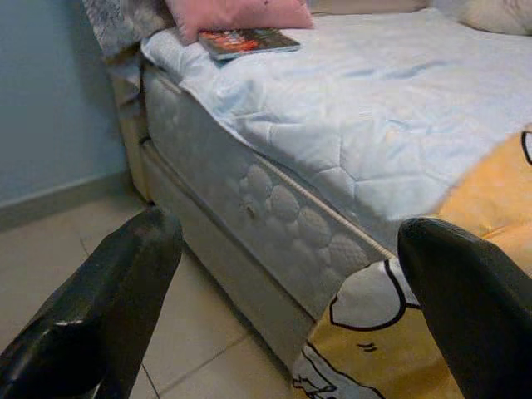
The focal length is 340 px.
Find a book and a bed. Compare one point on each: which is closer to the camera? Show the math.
Book: at (248, 41), depth ~ 76.8 cm
Bed: at (349, 140), depth ~ 49.3 cm
Depths: 49.3 < 76.8
Answer: bed
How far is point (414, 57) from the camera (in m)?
0.808
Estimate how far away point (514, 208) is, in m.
0.361
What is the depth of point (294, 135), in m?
0.535
